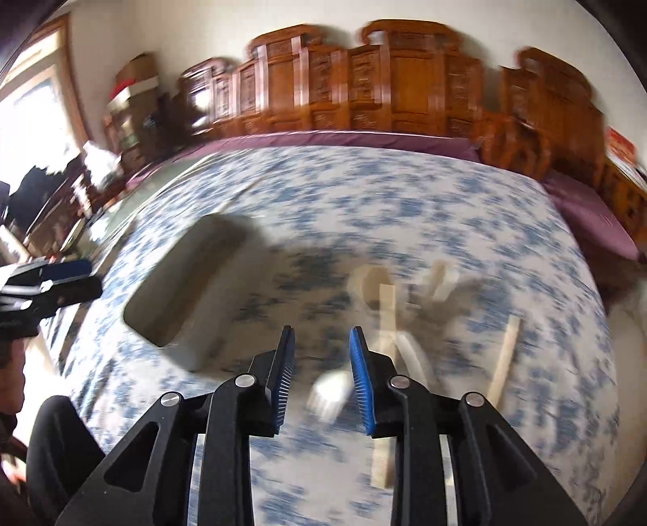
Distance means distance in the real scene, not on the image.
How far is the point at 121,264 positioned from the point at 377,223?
1.660ft

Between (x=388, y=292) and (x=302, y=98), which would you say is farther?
(x=302, y=98)

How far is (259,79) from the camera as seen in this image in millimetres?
1130

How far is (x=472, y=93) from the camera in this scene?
78.8cm

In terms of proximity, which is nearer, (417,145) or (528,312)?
(528,312)

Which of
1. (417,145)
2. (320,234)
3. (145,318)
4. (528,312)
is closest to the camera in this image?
(528,312)

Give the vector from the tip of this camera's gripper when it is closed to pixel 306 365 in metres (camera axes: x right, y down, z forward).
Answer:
(-0.016, 0.052, 0.100)

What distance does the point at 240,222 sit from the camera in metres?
0.34

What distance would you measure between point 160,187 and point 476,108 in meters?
1.38

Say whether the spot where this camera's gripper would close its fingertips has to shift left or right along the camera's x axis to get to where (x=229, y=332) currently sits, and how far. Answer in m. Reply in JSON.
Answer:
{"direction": "left", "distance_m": 0.107}

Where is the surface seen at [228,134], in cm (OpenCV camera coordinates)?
(-63.1, -93.6, 140.6)

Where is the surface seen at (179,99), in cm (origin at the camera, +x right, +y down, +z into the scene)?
(-112.0, -136.4, 136.4)

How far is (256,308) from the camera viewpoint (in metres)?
0.28

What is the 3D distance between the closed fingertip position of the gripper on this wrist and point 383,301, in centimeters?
14.1

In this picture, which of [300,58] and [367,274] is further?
[300,58]

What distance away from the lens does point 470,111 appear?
0.85m

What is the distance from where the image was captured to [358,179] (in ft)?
1.56

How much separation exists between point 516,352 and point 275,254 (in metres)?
0.33

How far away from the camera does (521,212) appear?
0.36 metres

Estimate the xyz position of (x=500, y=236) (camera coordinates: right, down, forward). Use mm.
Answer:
(283, -58, 318)

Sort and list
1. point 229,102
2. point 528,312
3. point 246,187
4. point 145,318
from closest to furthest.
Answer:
1. point 528,312
2. point 145,318
3. point 246,187
4. point 229,102

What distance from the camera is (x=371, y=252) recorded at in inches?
12.78

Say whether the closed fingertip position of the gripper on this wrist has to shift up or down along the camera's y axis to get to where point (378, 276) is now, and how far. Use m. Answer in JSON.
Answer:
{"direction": "up", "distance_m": 0.033}

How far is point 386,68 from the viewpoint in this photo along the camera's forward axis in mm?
886

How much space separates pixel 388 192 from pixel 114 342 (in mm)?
524

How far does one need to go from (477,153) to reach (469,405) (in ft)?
3.65

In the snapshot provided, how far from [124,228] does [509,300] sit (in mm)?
803
